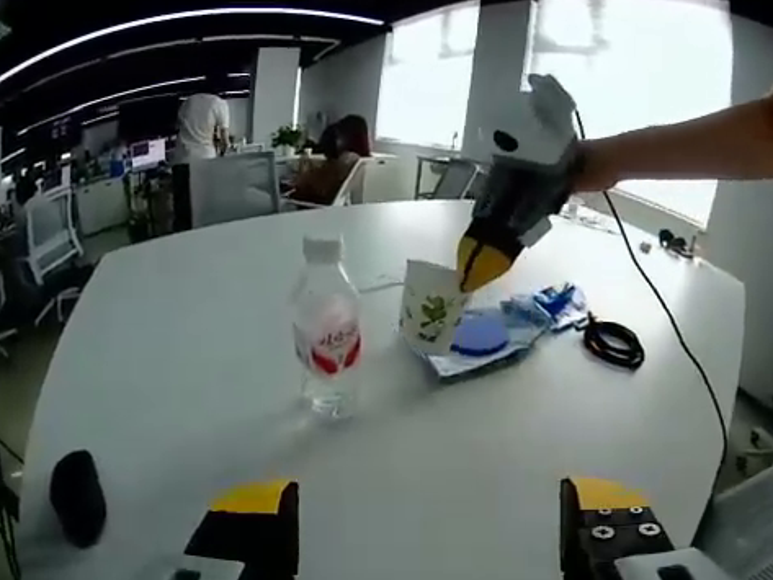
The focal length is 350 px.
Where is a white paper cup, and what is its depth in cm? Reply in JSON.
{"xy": [432, 301], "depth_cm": 30.9}
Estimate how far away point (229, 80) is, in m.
3.896
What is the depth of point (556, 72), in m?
2.139
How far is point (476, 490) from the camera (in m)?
0.276
